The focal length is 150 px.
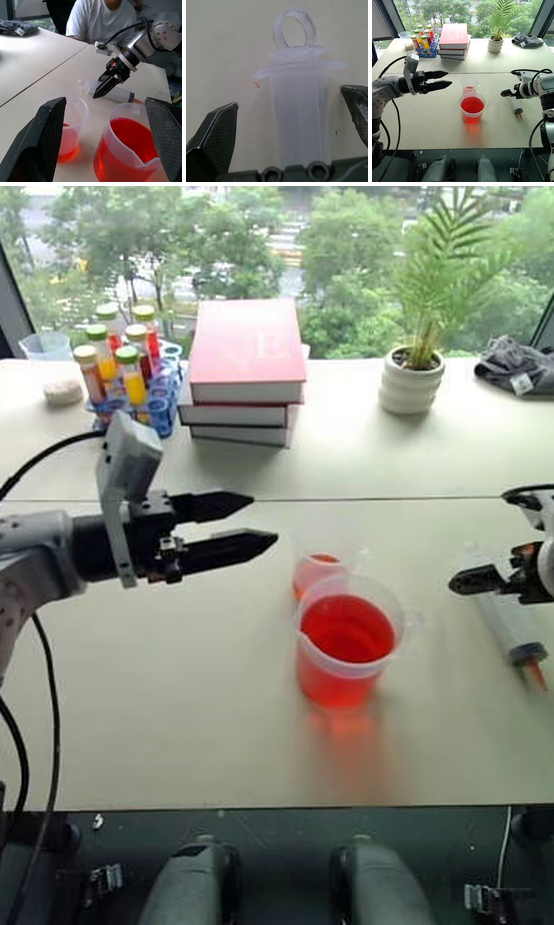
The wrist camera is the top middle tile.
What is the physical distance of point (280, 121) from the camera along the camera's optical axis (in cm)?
9.7

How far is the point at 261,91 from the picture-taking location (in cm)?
11.4

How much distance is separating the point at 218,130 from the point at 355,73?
91mm

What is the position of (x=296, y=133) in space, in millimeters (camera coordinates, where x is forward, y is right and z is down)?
(93, 12, 26)

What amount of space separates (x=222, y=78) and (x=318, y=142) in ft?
0.292

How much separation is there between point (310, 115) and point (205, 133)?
0.190 feet

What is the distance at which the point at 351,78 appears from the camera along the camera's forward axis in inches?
3.93

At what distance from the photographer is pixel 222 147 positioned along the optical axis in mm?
74

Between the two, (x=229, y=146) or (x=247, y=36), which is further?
(x=247, y=36)

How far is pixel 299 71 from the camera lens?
0.291 ft

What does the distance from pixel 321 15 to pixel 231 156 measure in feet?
0.348

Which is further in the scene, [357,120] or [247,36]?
[247,36]

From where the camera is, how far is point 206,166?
0.063 m

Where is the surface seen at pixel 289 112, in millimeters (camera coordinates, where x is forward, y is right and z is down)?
(92, 8, 13)

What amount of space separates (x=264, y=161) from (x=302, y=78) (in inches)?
2.38

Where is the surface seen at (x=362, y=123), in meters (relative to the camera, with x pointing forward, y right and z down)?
(0.077, 0.044, 0.017)

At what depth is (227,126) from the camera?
84 millimetres

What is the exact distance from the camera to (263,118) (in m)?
0.109

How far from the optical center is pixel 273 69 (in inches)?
3.55

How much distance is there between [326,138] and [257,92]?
0.058 m
